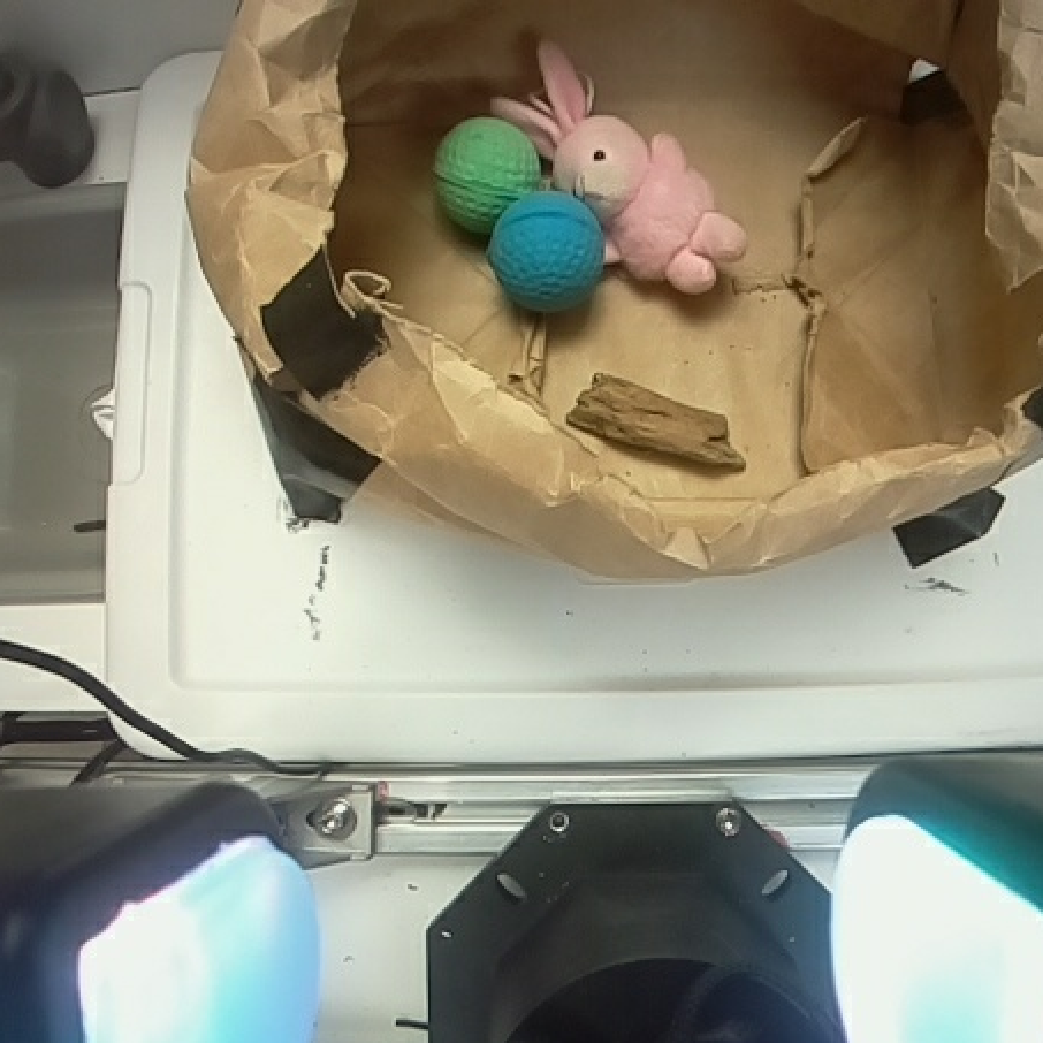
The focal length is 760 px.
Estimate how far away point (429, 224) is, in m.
0.30
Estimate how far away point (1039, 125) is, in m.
0.19
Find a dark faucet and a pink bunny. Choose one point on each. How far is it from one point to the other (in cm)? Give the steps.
Dark faucet: pixel (14, 113), depth ≈ 28.0 cm
Pink bunny: pixel (645, 194), depth ≈ 26.8 cm
Gap across the image ≈ 25.2 cm
Depth gap = 28.0 - 26.8 = 1.2 cm
Straight-line distance = sqrt(gap across the image^2 + depth gap^2) = sqrt(25.2^2 + 1.2^2) = 25.2 cm
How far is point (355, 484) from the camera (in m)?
0.24
